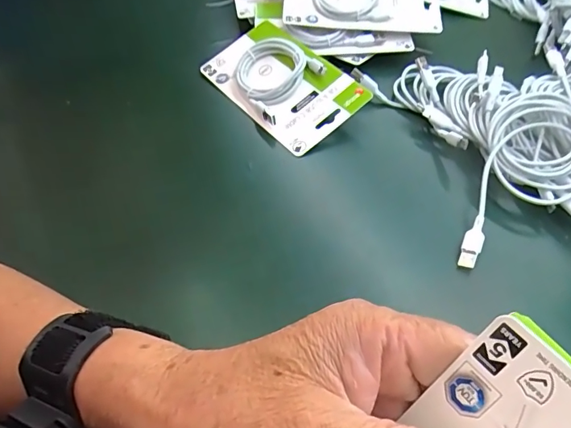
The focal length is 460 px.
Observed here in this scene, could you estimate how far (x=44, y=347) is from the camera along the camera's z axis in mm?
208

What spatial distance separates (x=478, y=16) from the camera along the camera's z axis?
539 mm

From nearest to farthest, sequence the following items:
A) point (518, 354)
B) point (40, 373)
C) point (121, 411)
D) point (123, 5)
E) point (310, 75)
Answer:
point (518, 354)
point (121, 411)
point (40, 373)
point (310, 75)
point (123, 5)

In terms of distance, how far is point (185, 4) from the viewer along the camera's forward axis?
0.596 meters

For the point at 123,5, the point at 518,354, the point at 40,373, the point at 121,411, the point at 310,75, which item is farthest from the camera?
the point at 123,5

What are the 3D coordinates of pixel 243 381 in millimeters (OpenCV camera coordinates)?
(-15, 61, 166)

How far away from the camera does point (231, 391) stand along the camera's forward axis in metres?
0.165

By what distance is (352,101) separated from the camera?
1.430 feet

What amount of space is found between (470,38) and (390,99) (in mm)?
143

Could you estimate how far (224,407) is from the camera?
0.528 ft

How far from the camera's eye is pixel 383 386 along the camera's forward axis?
0.566ft

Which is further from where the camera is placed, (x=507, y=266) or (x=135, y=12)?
(x=135, y=12)

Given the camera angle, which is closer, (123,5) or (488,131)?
(488,131)

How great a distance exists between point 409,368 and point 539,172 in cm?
26.6

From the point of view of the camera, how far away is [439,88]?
46.0 cm

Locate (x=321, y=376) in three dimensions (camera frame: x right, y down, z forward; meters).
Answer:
(0.013, 0.059, 0.163)

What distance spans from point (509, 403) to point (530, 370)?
0.015 meters

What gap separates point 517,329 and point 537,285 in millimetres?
259

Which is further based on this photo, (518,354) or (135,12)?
(135,12)

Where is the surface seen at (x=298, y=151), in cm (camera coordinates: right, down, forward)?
(1.2, -5.9, 43.3)

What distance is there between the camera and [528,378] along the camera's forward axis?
0.487ft

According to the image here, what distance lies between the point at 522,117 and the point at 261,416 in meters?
0.342

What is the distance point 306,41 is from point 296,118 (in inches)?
4.14
